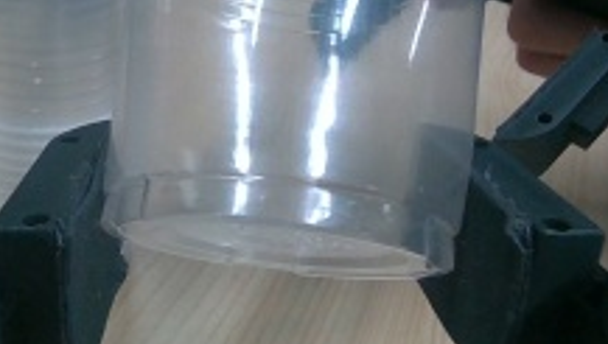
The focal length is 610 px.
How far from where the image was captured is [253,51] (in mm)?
77

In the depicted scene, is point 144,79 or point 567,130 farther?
point 567,130

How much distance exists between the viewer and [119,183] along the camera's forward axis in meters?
0.081

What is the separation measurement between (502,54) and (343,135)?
43.6 centimetres

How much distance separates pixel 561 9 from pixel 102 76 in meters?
0.161

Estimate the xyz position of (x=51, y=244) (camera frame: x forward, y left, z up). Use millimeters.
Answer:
(69, 30, -9)

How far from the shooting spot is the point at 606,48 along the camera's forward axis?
155 mm

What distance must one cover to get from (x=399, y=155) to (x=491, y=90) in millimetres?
376

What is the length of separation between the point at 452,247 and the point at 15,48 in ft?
0.411

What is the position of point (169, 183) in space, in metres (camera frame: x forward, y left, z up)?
(0.077, 0.017, -0.001)

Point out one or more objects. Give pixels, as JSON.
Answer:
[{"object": "single clear cup", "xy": [304, 54]}]

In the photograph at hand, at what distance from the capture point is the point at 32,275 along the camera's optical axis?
0.070m

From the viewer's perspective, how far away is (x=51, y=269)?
70 millimetres

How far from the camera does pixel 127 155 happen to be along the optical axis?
81 mm

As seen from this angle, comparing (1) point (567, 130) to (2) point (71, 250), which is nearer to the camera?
(2) point (71, 250)

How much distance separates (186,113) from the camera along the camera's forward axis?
78 millimetres

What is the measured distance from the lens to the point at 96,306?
0.275 ft

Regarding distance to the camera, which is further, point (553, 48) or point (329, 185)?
point (553, 48)
